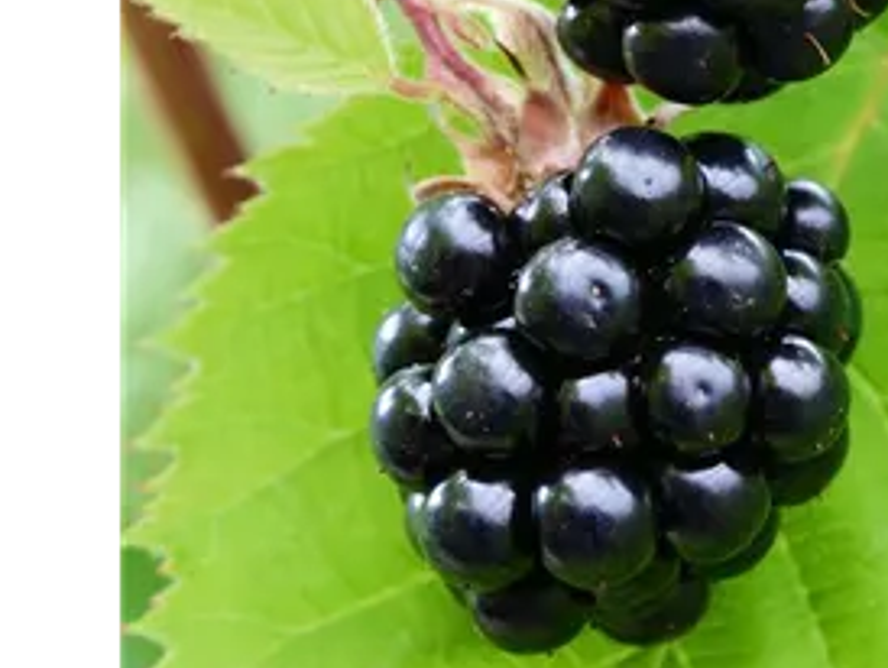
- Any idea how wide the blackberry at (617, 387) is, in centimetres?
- 2.1 centimetres
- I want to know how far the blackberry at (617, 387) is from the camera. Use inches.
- 5.1 inches
